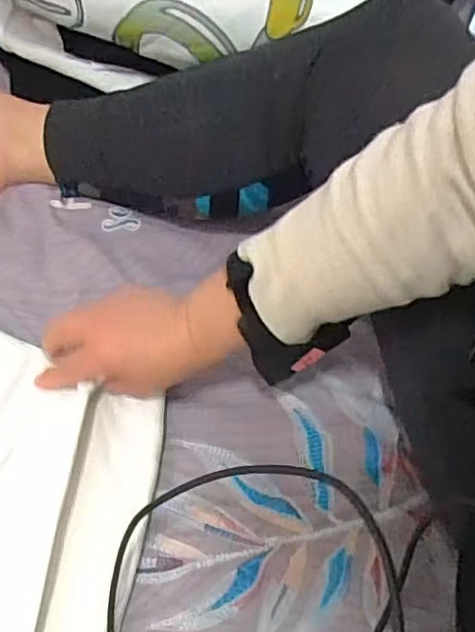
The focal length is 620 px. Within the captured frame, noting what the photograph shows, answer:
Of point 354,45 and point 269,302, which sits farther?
point 354,45

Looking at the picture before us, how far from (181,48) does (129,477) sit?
35.4 centimetres

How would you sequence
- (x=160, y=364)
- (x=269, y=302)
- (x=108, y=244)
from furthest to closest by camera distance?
(x=108, y=244) > (x=160, y=364) > (x=269, y=302)

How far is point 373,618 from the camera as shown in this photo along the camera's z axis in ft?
1.440

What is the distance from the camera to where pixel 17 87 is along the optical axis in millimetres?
634

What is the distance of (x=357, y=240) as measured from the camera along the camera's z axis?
0.363 m

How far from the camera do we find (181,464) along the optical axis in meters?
0.476

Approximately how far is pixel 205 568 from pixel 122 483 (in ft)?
0.293

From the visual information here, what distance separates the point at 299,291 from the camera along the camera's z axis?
387mm

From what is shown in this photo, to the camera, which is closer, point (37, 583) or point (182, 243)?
point (37, 583)

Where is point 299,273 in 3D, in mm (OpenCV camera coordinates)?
(33, -22, 380)

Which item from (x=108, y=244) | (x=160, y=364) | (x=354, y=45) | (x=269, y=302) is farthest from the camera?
(x=108, y=244)

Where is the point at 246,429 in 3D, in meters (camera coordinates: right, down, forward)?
(0.005, 0.095, 0.495)

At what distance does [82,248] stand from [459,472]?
0.353 m

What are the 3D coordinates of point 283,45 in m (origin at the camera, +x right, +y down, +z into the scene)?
(0.029, -0.196, 0.499)

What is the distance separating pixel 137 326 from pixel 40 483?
5.75 inches

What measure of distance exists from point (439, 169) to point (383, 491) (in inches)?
10.38

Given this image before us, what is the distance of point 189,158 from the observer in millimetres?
528

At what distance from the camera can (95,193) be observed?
1.898 feet

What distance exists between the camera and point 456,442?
428mm

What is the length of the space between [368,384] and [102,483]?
0.232 metres

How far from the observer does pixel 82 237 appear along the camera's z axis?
55.7cm
